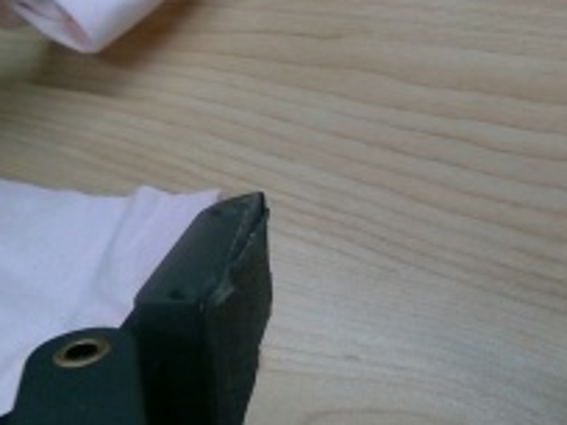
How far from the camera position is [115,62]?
263 millimetres

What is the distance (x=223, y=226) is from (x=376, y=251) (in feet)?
0.259

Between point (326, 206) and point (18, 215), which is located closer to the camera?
point (326, 206)

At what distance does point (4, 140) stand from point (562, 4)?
216mm

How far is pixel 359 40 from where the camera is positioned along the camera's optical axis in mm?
217

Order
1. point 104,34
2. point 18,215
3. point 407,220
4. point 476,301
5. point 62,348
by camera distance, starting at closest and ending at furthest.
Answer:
point 62,348, point 476,301, point 407,220, point 18,215, point 104,34

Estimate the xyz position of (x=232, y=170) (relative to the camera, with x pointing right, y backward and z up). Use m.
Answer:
(-0.015, -0.200, 0.014)

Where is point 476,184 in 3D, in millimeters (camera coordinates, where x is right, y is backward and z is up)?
(54, -161, 8)

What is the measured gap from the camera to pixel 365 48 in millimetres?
213

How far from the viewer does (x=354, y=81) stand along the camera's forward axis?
205mm

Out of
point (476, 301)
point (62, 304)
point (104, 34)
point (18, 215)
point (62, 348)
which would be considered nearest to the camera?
point (62, 348)

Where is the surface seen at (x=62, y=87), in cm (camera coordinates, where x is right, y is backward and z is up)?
(-8.9, -26.5, 5.2)

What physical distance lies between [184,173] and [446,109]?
0.088 m

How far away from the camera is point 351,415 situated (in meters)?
0.137

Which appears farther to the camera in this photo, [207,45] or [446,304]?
[207,45]

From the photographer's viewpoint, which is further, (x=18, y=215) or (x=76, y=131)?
(x=76, y=131)

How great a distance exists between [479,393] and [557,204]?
0.054 m

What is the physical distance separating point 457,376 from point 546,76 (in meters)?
0.099

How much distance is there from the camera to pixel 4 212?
0.712ft

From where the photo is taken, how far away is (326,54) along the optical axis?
0.219 meters

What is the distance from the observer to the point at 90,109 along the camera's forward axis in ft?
0.814

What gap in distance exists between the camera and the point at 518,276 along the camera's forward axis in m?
0.141
